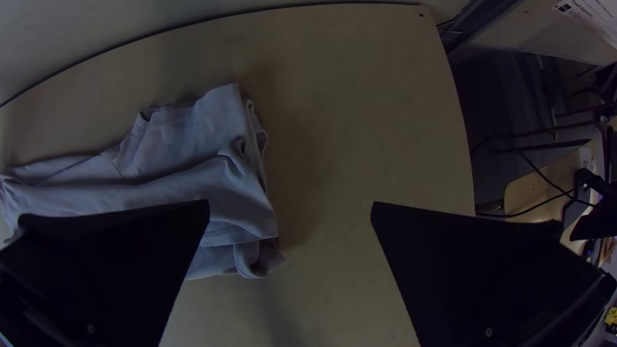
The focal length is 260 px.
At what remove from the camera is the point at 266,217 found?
255 mm

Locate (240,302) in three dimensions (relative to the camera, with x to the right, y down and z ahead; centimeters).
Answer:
(-8.7, 17.5, 30.5)

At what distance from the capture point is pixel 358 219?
31.6 cm

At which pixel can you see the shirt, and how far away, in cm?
(211, 174), 25.7 cm

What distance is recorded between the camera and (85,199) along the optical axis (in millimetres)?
251

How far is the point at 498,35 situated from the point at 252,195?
631 millimetres

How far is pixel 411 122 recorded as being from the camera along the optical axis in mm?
320

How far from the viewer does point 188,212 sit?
0.282 feet

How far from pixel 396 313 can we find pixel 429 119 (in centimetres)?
28.2

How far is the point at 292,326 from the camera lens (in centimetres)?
31.2

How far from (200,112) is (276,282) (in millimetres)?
229

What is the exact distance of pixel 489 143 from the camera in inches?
23.68

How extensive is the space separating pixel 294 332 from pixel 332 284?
93 millimetres

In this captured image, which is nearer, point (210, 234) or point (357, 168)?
point (210, 234)

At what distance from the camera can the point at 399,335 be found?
0.328m

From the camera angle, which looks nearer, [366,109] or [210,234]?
[210,234]

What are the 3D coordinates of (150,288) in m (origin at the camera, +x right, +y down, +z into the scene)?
(-0.047, 0.037, 0.062)
